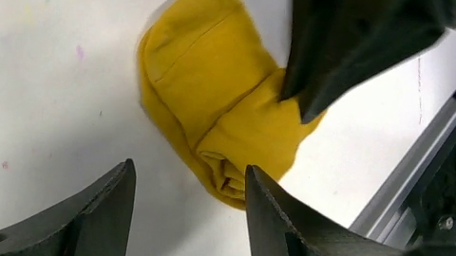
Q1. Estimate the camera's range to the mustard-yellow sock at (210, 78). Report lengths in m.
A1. 0.199 metres

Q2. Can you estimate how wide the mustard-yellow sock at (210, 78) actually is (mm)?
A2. 100 millimetres

